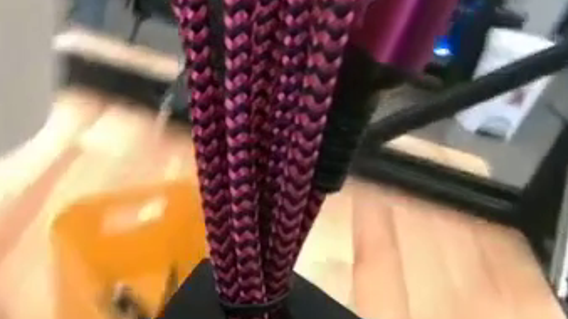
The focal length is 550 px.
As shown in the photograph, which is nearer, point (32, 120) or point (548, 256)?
point (32, 120)

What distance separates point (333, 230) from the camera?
53.5cm

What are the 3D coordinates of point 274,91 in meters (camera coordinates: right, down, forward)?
(-0.002, -0.010, 0.079)

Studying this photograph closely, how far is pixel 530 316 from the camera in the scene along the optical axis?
50.4 centimetres

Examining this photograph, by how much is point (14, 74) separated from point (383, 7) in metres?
0.129

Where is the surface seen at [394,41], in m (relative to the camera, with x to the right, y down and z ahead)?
(0.015, -0.017, 0.083)

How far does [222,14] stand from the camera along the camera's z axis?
0.247 feet

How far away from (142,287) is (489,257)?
36.9cm

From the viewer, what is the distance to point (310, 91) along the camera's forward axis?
0.078 meters

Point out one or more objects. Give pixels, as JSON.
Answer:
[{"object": "pink braided USB cable", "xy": [252, 88]}]

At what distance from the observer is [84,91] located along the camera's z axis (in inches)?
25.86

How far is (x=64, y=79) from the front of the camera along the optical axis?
0.671 metres

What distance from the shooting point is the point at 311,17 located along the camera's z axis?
7.5cm

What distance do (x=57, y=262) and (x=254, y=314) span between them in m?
0.254

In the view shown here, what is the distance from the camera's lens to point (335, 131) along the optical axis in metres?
0.087

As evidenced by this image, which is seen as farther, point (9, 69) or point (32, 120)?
point (32, 120)

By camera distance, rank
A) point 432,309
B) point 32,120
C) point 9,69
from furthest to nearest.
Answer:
point 432,309 > point 32,120 > point 9,69
